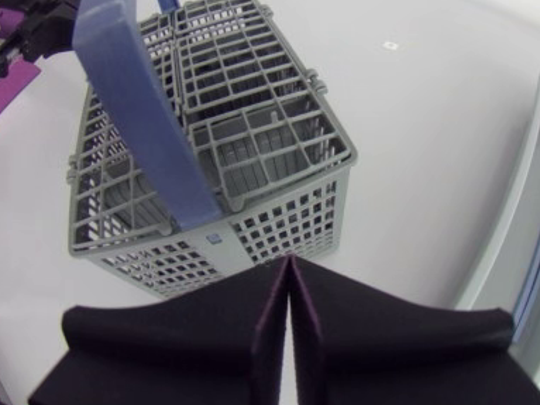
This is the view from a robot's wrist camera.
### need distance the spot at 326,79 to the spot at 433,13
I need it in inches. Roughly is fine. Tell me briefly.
~10 inches

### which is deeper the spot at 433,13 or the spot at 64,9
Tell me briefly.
That would be the spot at 433,13.

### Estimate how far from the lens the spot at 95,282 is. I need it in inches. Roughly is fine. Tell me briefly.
Approximately 10 inches.

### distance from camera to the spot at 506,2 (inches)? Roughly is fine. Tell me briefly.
Approximately 15 inches.

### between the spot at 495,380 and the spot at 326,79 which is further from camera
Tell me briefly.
The spot at 326,79, I'd say.

